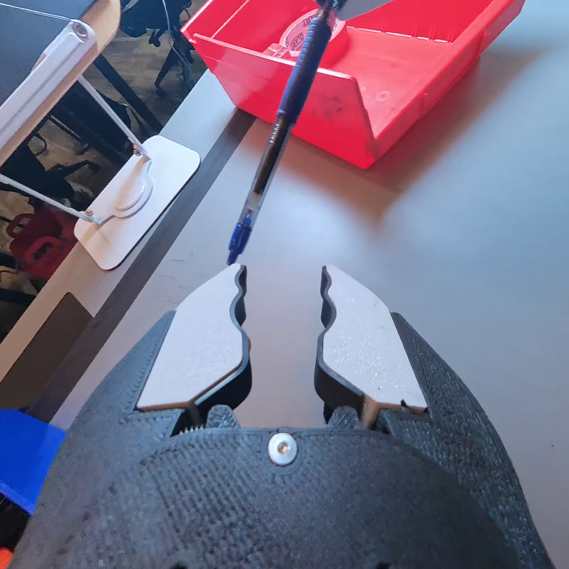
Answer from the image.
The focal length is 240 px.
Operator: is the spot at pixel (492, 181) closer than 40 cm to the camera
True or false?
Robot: True.
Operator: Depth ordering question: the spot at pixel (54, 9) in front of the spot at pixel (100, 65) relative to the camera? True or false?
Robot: True.
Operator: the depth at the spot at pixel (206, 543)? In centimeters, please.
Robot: 3.9 cm.
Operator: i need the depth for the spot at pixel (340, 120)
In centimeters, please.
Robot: 22.1 cm.
